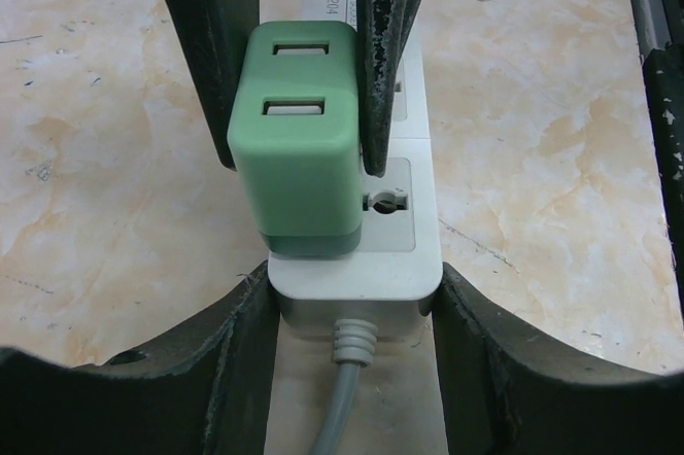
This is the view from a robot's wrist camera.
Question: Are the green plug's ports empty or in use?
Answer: Both of its ports are empty.

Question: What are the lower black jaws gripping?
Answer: a white power strip

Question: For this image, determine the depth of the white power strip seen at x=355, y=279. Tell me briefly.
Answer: Depth: 11.9 cm.

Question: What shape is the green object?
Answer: It is a rectangular block with rounded edges.

